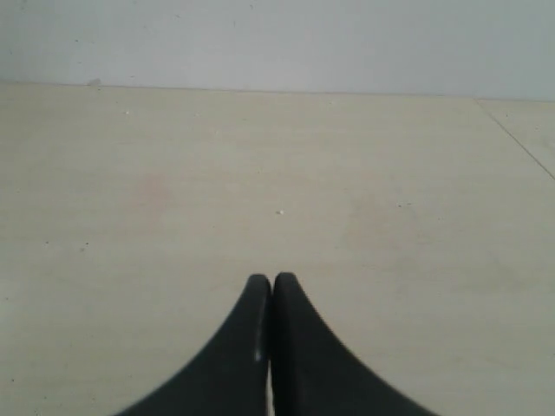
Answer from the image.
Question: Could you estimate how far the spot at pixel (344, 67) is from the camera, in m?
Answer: 0.653

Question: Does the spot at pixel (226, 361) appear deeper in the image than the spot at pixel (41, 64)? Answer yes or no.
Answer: no

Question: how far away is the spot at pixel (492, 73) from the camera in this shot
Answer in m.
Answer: 0.668

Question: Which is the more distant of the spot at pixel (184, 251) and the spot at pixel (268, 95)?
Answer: spot at pixel (268, 95)

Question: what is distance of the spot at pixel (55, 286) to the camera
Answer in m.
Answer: 0.340

